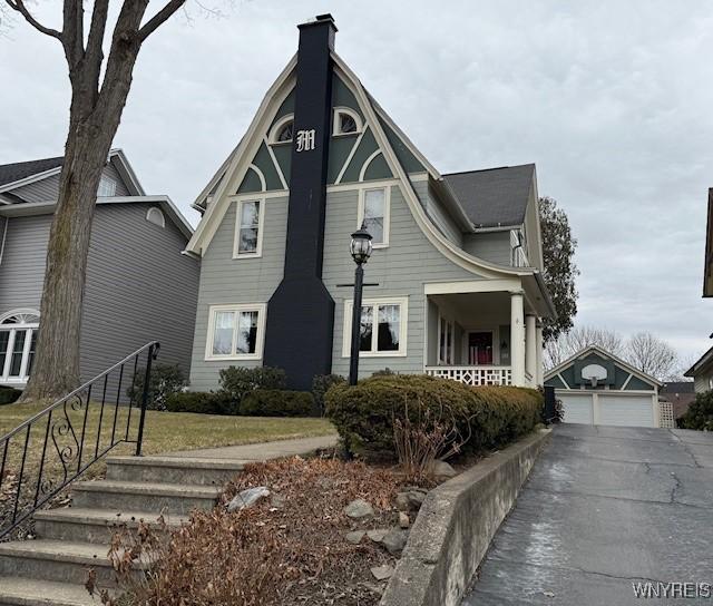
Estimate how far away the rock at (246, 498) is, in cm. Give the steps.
Endpoints: (227, 510), (267, 487)
Actual size ≈ 33.9 cm
Size in pixels = √((267 − 227)² + (510 − 487)²) = 46 px
Focal length ≈ 610 px
Depth = focal length × actual size ÷ size in pixels = 610 × 33.9 ÷ 46 = 449.5 cm
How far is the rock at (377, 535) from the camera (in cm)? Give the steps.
Endpoints: (366, 533), (389, 532)
Actual size ≈ 14.5 cm
Size in pixels = √((389 − 366)² + (533 − 532)²) = 23 px
Depth = focal length × actual size ÷ size in pixels = 610 × 14.5 ÷ 23 = 384.6 cm
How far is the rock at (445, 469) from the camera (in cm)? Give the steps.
Endpoints: (433, 471), (457, 471)
Actual size ≈ 19.8 cm
Size in pixels = 457 − 433 = 24 px
Depth = focal length × actual size ÷ size in pixels = 610 × 19.8 ÷ 24 = 503.2 cm
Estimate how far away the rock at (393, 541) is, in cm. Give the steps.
Endpoints: (403, 529), (391, 553)
Actual size ≈ 17.0 cm
Size in pixels = √((403 − 391)² + (553 − 529)²) = 27 px
Depth = focal length × actual size ÷ size in pixels = 610 × 17.0 ÷ 27 = 384.1 cm
